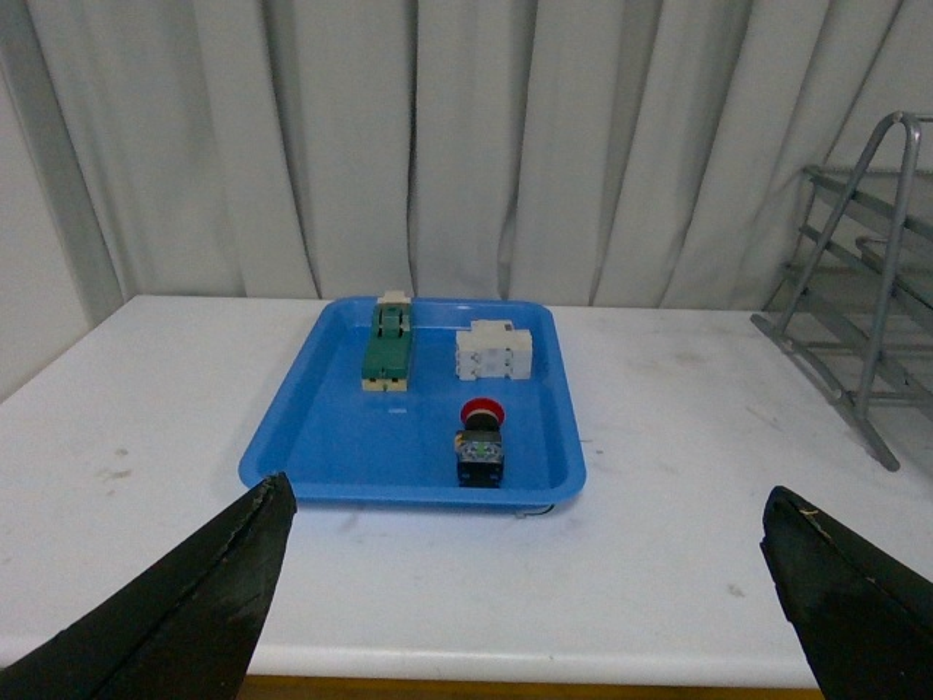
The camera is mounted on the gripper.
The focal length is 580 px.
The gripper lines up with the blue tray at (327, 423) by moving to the left.
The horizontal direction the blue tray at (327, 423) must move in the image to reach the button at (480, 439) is right.
